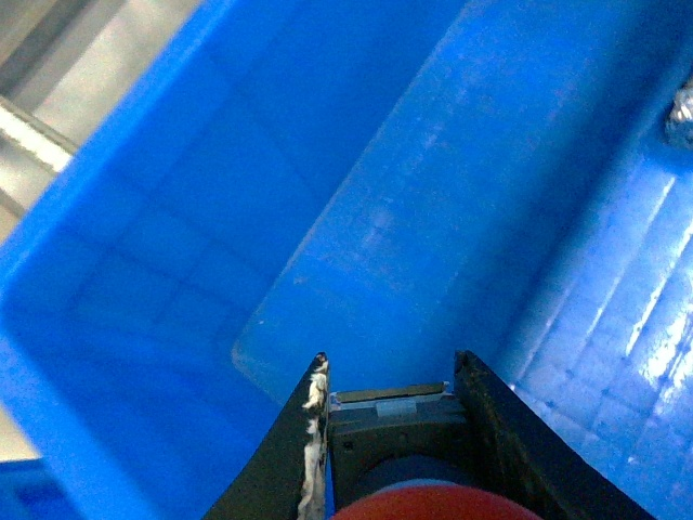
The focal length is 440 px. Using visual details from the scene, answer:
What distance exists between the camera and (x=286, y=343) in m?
0.30

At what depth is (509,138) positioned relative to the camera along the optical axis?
12.57 inches

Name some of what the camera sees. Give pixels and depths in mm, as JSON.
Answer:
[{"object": "red button", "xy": [433, 503], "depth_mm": 56}]

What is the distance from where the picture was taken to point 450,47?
35.4 centimetres

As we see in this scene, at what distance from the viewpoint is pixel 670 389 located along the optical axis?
0.797 ft

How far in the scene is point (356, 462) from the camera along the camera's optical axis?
8.1 cm

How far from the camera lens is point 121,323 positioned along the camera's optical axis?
8.33 inches

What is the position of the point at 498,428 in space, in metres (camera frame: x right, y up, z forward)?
(0.024, -0.027, 0.074)

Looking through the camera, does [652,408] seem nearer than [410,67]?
Yes

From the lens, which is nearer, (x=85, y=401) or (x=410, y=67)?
(x=85, y=401)

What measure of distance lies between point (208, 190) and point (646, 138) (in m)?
0.28

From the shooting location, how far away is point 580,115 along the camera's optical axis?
311mm

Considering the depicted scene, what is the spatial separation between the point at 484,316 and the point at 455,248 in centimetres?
5.1

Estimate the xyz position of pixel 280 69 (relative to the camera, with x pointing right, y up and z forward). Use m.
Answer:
(-0.040, 0.106, 0.229)

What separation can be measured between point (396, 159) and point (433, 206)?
0.160 ft

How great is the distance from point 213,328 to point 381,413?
21.7cm

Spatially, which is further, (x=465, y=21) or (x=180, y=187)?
(x=465, y=21)

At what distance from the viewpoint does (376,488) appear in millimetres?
77
